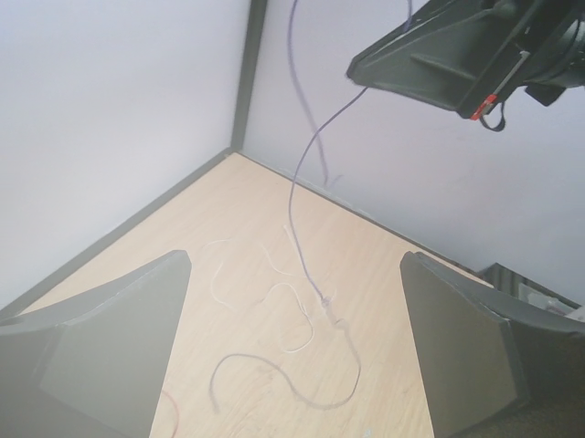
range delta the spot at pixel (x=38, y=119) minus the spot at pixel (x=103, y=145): -119 mm
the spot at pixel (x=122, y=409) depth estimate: 93 mm
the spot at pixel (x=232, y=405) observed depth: 509 mm
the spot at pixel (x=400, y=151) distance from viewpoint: 807 mm
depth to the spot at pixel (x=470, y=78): 224 mm
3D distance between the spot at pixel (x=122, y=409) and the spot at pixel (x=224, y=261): 597 mm
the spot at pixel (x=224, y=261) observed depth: 683 mm
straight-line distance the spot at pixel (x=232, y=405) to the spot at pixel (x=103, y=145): 454 mm
